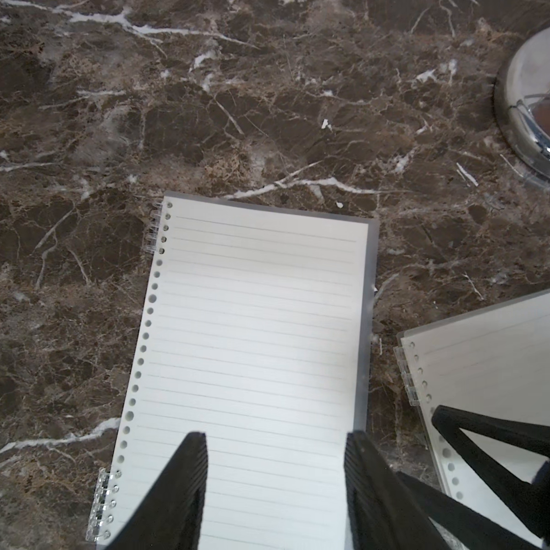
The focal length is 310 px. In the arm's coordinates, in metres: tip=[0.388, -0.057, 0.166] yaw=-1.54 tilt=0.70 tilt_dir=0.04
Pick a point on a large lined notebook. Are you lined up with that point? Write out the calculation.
Large lined notebook: at (252, 358)
Going straight down, the gripper lands at: (276, 390)
Error right in the picture ≈ -0.019 m
Error up in the picture ≈ 0.023 m
Picture right, in the arm's axes = (cos(yaw), sin(yaw)) = (cos(-1.54), sin(-1.54)) = (0.031, -1.000)
Picture up, in the arm's axes = (-sin(yaw), cos(yaw)) = (1.000, 0.031)
Move = error right × picture right + error up × picture up = -0.019 × (0.031, -1.000) + 0.023 × (1.000, 0.031) = (0.022, 0.020) m
New position = tip + move = (0.388, -0.057) + (0.022, 0.020) = (0.410, -0.037) m
Length of the move = √(0.022² + 0.020²) = 0.030 m
Lined up (within 0.02 m)? 0.030 ≥ 0.02, so no
